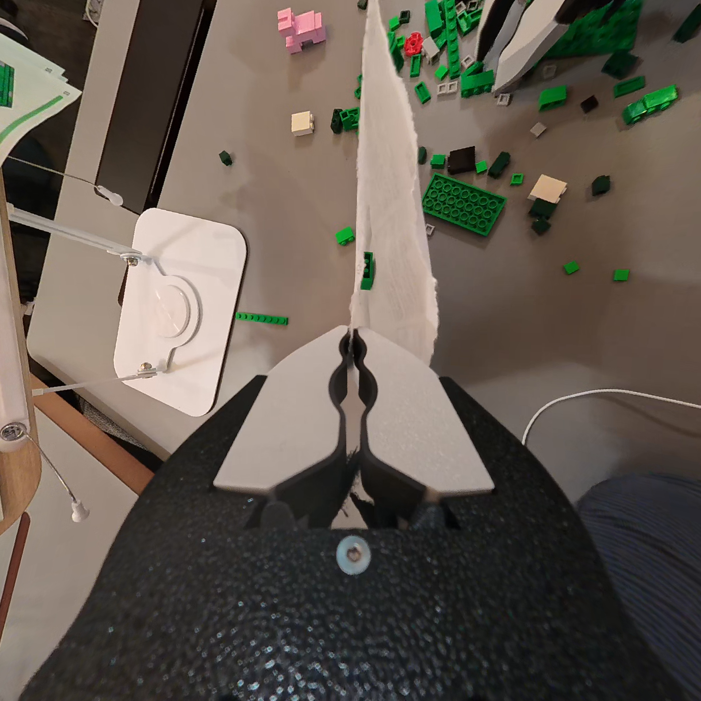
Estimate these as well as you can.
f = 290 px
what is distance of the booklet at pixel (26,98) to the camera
I'd estimate 17.0 cm.
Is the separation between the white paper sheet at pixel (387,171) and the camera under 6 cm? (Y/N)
N
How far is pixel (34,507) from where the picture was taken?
Estimated at 39.5 cm.
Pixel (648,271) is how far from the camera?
Roughly 21.6 cm.
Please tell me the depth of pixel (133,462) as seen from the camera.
36.4 cm or so.
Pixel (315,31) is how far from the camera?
That's 27.2 cm.
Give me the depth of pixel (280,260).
Pixel (280,260) sits about 31.1 cm away.
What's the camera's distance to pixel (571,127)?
It's about 22.6 cm away.
